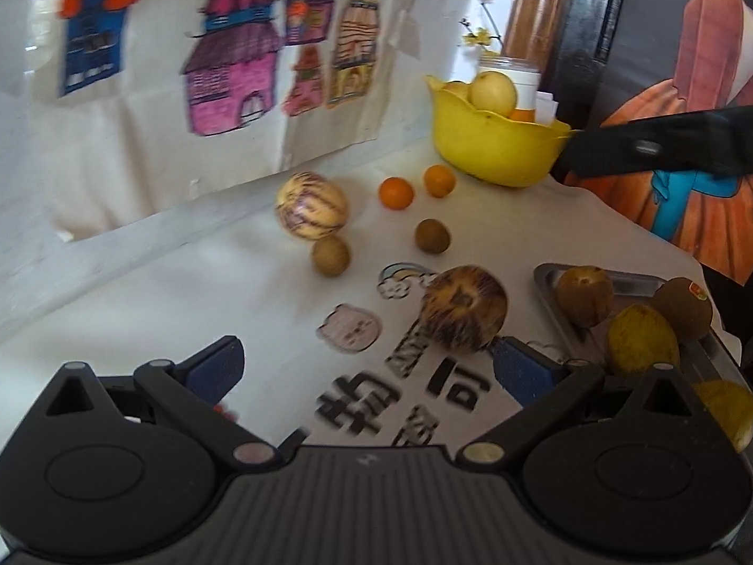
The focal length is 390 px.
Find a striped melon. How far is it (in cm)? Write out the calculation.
Position in the image: (310, 204)
Opposite edges: (286, 182), (335, 231)
Apparent size = √((335 - 286)² + (231 - 182)²) = 69 px
True size ≈ 5.1 cm
Distance from the camera = focal length × true size / apparent size = 390 × 5.1 / 69 = 28.8 cm
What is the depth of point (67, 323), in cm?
16.6
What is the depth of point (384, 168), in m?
0.45
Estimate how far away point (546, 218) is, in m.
0.43
